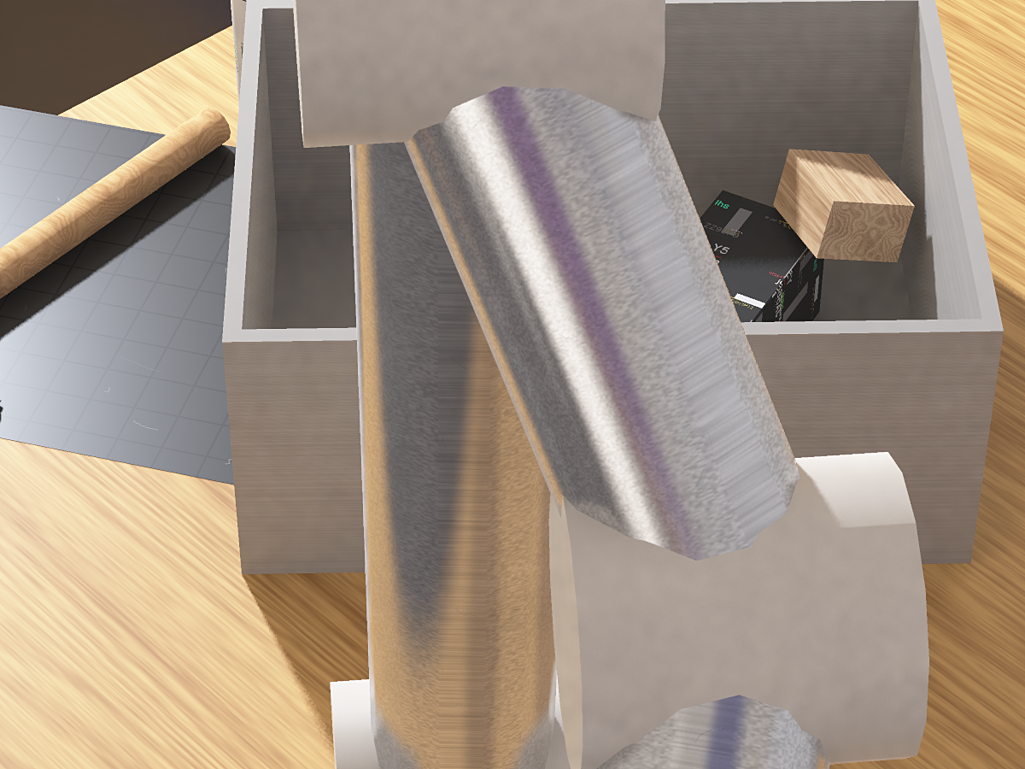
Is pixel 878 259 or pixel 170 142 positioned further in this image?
pixel 170 142

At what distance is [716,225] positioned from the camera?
5.972 ft

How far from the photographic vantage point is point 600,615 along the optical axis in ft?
3.252

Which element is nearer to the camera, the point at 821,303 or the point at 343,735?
the point at 343,735

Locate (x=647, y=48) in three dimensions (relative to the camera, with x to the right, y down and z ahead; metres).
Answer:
(0.041, -0.103, 0.957)

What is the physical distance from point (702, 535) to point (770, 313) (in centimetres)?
79.3

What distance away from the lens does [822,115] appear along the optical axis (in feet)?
6.139

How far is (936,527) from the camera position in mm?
1697

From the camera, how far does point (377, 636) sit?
1.270 m

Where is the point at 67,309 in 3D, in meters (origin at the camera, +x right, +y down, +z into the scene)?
(-0.267, -0.045, 1.873)

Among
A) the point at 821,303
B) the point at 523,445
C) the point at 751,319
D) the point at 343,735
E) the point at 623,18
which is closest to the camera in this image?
the point at 623,18

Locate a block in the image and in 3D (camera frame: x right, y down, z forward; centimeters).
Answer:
(843, 206), at (18.7, -10.1, 176.4)

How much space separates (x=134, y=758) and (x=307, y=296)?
1.207ft

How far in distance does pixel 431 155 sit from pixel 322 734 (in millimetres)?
695

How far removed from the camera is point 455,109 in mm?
968

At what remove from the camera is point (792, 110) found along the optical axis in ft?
6.129

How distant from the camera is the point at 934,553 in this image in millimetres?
1710

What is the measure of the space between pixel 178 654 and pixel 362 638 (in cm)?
9.9
